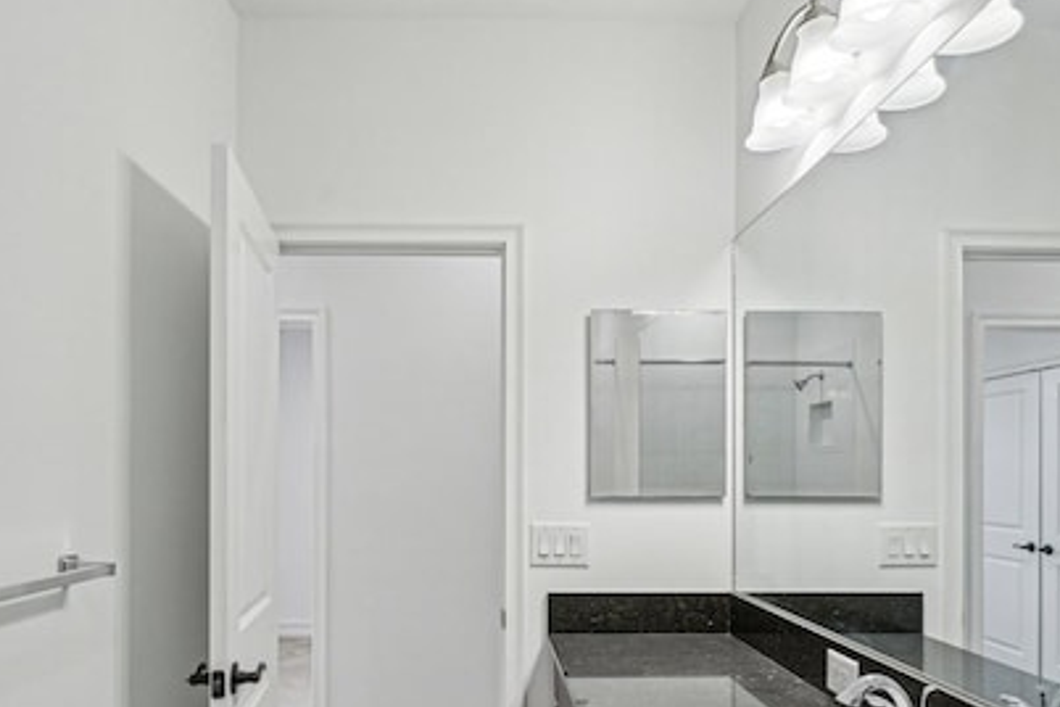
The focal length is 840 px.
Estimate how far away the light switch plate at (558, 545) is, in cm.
245.7
